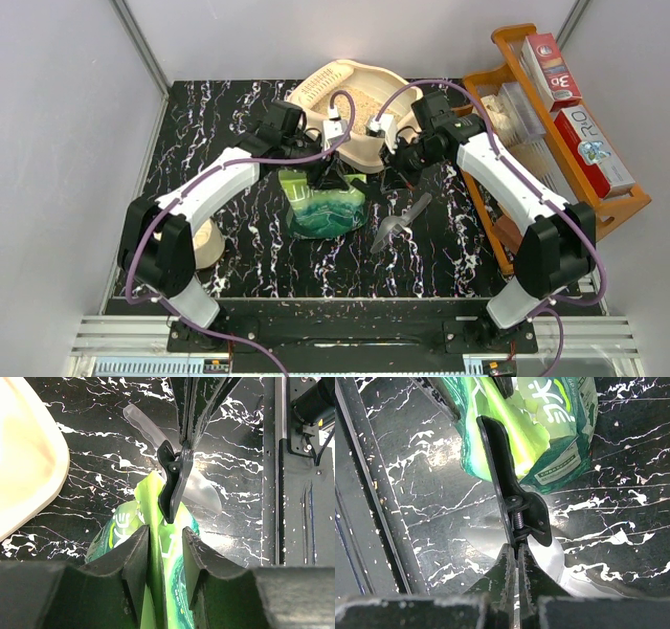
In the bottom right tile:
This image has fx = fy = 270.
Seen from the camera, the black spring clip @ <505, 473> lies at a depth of 138 mm.
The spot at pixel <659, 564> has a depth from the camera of 272 mm.
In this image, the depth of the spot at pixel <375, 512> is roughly 387 mm.
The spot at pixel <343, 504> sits 395 mm from the camera.
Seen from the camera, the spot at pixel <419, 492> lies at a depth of 358 mm.
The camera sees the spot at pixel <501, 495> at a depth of 136 mm.
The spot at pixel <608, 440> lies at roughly 283 mm from the camera.
